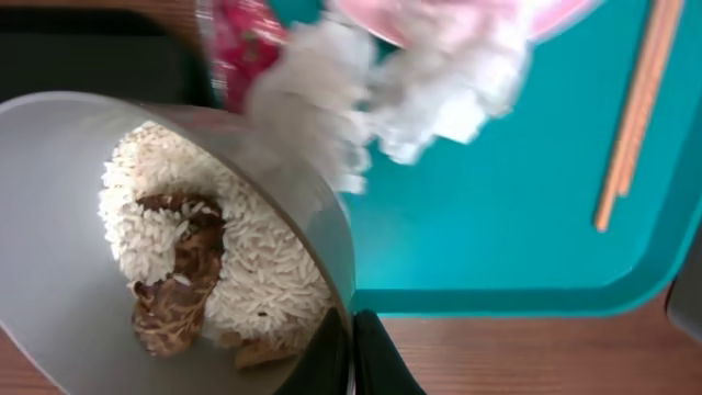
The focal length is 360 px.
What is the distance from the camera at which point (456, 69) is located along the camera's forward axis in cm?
15.7

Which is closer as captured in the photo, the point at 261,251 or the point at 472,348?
the point at 261,251

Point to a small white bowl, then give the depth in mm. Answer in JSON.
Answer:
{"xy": [65, 308], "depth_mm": 123}

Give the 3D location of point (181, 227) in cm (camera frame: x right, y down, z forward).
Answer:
(-5.8, 1.0, 12.1)

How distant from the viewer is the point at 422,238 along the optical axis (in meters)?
0.249

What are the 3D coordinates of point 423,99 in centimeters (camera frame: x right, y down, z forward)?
(3.4, -4.8, 17.1)

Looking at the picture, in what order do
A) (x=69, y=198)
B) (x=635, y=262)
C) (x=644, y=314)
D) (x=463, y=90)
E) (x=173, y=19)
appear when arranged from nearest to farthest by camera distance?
(x=69, y=198), (x=463, y=90), (x=173, y=19), (x=635, y=262), (x=644, y=314)

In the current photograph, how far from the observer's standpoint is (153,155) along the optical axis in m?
0.119

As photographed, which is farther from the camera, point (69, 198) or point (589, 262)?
point (589, 262)

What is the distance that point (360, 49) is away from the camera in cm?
19.1

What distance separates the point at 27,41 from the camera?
0.670 feet

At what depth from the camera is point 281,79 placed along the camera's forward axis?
16.7cm

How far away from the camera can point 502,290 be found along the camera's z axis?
0.264 meters

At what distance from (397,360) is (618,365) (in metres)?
0.335

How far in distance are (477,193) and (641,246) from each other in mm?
128

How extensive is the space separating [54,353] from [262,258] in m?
0.078

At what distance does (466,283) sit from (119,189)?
22.7cm

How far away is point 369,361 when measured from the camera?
65 mm

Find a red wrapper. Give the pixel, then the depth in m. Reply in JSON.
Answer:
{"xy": [241, 45], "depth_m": 0.181}
